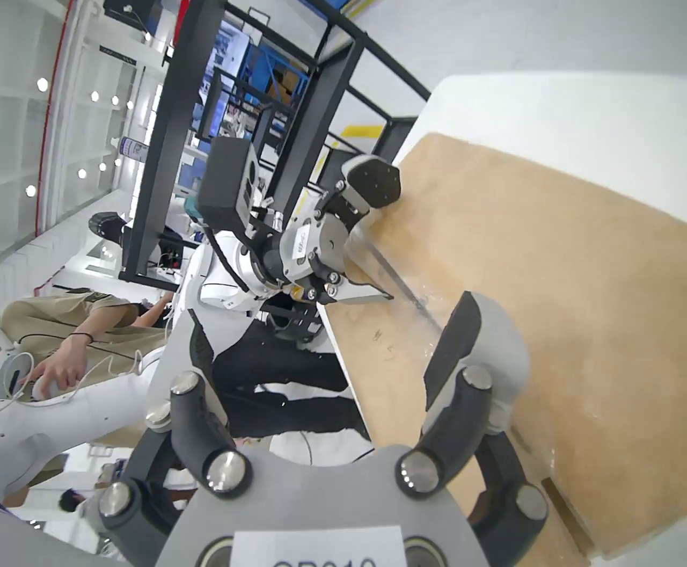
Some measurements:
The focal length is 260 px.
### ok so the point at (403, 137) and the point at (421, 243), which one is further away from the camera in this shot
The point at (403, 137).

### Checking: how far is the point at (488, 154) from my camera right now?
About 206 mm.

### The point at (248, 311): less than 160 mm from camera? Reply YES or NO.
NO.

